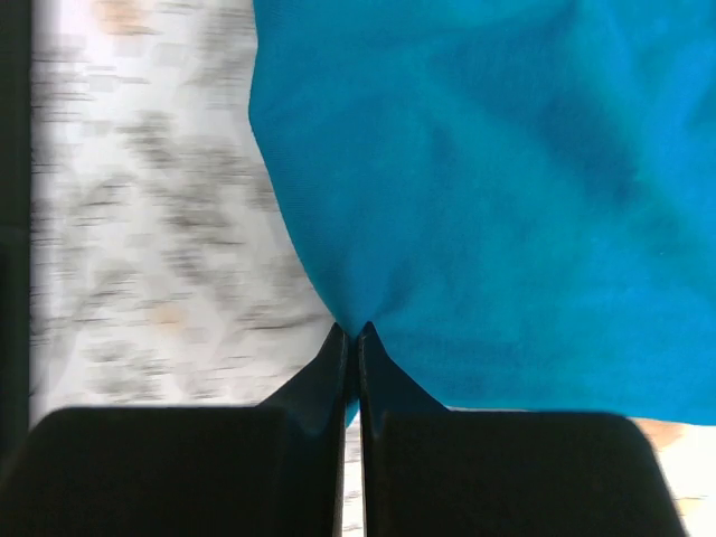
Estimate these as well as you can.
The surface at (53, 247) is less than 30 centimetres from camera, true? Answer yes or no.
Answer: Yes.
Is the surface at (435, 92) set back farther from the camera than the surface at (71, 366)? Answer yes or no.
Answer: No.
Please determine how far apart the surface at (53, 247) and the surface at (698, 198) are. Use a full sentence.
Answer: Measured point to point, the surface at (53, 247) and the surface at (698, 198) are 22 centimetres apart.
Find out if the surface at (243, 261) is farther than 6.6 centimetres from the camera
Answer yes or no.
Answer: Yes.
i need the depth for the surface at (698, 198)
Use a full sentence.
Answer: In this image, the depth of the surface at (698, 198) is roughly 14 centimetres.
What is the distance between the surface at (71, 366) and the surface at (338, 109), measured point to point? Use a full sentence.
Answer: The distance of the surface at (71, 366) from the surface at (338, 109) is about 14 centimetres.
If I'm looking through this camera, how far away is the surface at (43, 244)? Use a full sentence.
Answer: The distance from the camera to the surface at (43, 244) comes out to 15 centimetres.
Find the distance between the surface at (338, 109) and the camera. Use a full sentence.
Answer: The surface at (338, 109) lies at roughly 13 centimetres from the camera.
